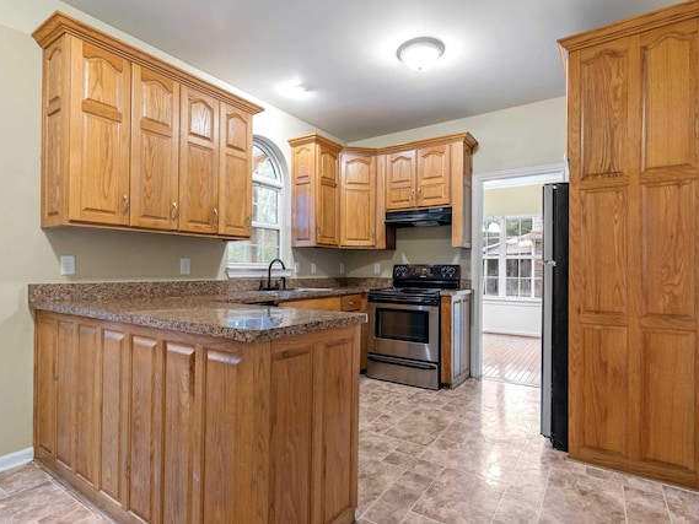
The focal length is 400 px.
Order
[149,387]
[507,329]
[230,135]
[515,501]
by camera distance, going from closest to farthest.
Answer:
[149,387] < [515,501] < [230,135] < [507,329]

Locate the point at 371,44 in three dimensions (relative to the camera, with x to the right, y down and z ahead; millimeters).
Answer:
(160, -1572, 2864)

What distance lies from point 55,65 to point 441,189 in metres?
3.18

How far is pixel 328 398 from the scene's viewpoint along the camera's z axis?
5.17 ft

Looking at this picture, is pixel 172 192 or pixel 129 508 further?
pixel 172 192

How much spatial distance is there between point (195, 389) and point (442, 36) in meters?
2.72

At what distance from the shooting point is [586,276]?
2.35 metres

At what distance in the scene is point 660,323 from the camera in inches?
84.8

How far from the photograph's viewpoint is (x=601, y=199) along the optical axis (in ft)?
7.61

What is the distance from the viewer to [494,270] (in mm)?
7133

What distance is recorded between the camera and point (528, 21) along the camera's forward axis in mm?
2607

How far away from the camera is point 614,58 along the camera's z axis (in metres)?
2.30

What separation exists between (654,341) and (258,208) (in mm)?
3344

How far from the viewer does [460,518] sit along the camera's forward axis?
5.92ft

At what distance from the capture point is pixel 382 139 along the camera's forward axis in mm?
4885

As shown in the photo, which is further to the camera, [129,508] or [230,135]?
[230,135]

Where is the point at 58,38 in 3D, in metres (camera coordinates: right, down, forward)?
(-1.62, -1.24, 2.19)

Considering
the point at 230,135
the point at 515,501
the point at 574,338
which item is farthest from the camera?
the point at 230,135

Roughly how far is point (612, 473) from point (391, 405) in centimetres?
157

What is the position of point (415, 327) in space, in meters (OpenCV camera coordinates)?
(0.65, 0.64, 3.88)

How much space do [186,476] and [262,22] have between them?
8.76 ft

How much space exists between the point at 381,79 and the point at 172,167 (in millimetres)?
1895

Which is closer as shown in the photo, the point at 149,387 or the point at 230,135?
the point at 149,387
